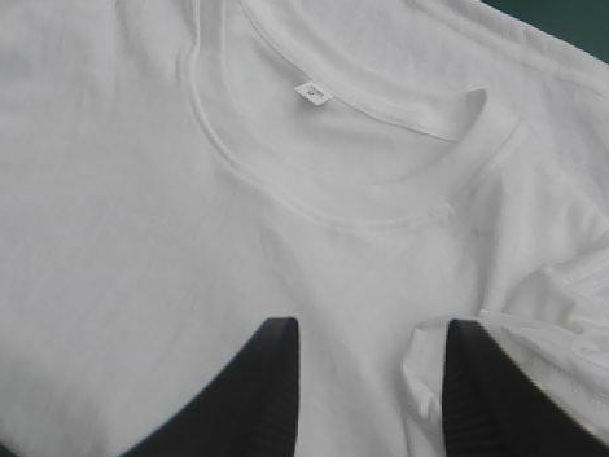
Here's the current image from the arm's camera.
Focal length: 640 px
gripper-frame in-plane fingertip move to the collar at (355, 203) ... 0.6 cm left, 4.2 cm down
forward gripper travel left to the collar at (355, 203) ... 19.1 cm
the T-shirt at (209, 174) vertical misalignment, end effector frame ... 3.1 cm down
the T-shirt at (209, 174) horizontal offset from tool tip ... 8.0 cm left
